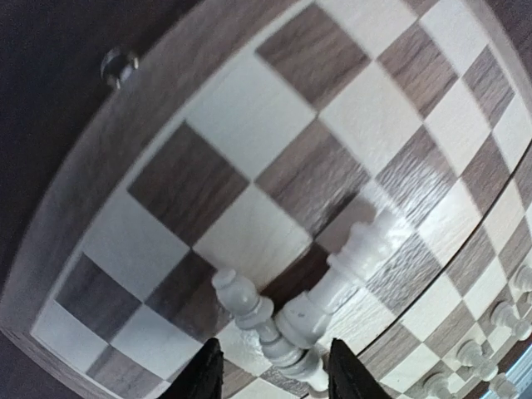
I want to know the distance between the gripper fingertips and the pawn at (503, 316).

Something like 13.9 centimeters.

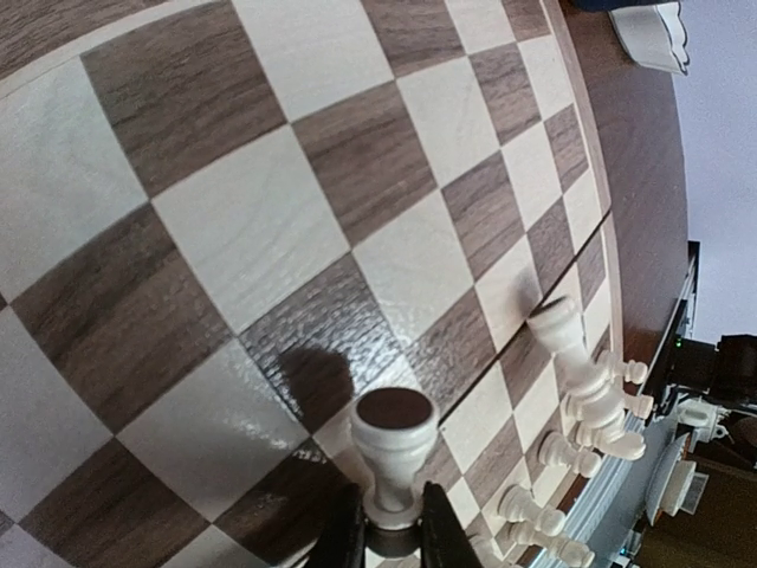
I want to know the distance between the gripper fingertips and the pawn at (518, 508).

Something like 8.1 centimeters.

